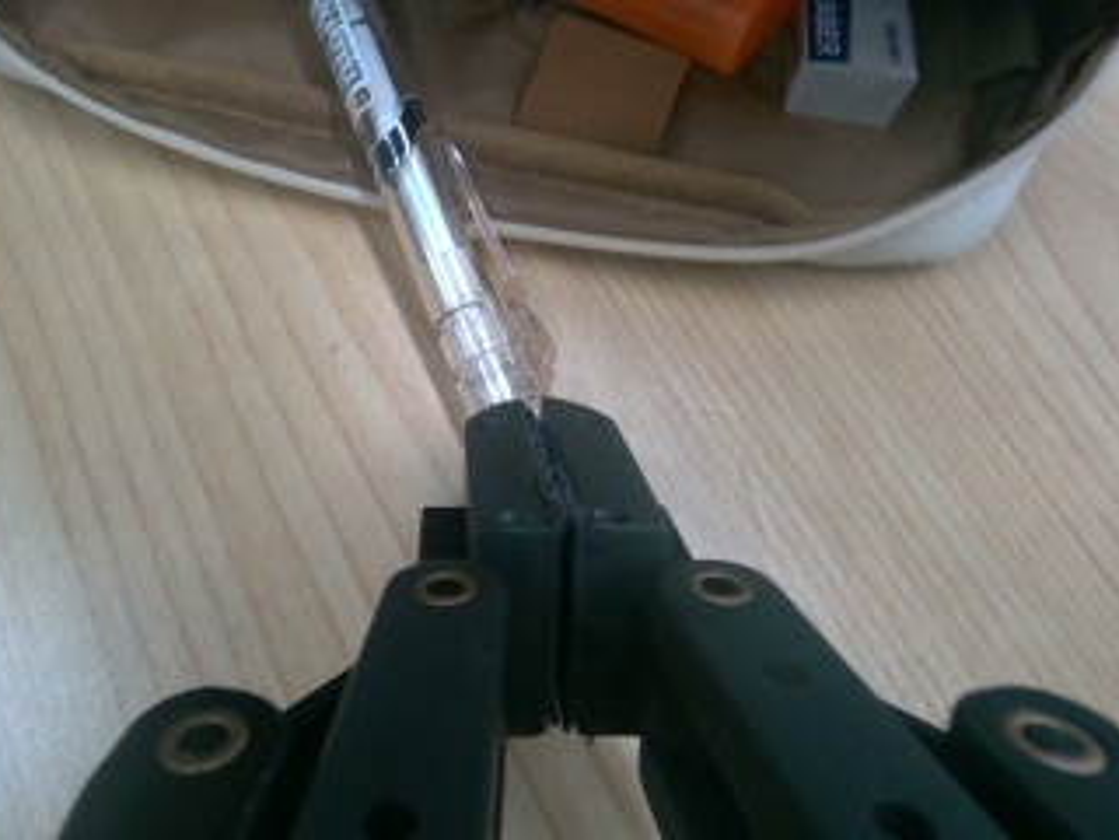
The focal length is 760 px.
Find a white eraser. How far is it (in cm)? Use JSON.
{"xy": [851, 82], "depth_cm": 12.8}
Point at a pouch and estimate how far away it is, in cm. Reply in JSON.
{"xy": [764, 183], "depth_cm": 13.2}
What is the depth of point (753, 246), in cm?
12.6
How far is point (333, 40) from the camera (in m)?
0.13
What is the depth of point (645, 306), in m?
0.13
